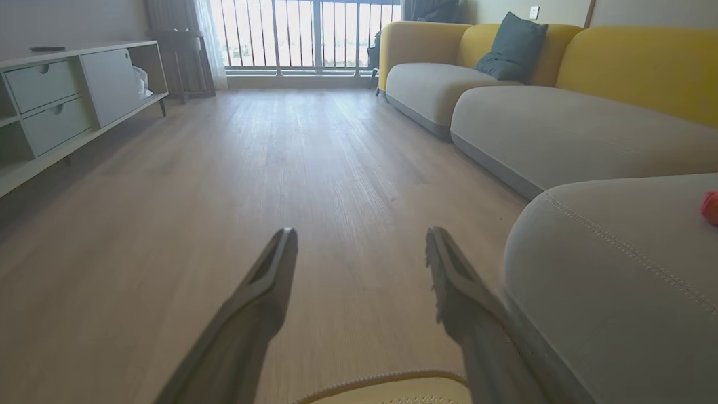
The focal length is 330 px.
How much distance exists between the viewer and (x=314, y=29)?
3.440m

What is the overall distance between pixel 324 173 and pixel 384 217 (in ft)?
1.529

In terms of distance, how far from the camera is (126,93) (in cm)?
172.2

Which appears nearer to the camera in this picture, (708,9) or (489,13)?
(708,9)

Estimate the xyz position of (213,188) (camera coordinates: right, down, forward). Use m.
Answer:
(-0.587, -0.053, 1.366)

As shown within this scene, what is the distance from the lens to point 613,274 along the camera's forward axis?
17.63 inches

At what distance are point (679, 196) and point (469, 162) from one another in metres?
1.176

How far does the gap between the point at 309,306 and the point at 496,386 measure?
31.02 inches

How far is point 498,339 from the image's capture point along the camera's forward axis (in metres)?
0.067

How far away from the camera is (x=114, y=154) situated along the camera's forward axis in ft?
5.534

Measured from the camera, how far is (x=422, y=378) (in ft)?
1.574

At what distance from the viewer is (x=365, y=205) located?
125.3cm

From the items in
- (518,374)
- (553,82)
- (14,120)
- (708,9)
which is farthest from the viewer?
(553,82)

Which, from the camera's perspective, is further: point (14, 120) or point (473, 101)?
point (473, 101)

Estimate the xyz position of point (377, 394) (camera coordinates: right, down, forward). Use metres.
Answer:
(0.027, 0.278, 0.480)

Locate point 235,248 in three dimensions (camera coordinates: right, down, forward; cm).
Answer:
(-36.8, 13.9, 101.2)

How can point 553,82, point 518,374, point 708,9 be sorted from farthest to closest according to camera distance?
point 553,82 > point 708,9 > point 518,374

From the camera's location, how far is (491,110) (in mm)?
1408

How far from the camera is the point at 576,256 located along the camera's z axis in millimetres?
507

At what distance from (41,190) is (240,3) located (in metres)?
2.600

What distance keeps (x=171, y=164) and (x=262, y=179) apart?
1.615 ft

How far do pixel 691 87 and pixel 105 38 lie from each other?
10.159 ft

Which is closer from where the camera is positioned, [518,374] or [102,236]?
[518,374]
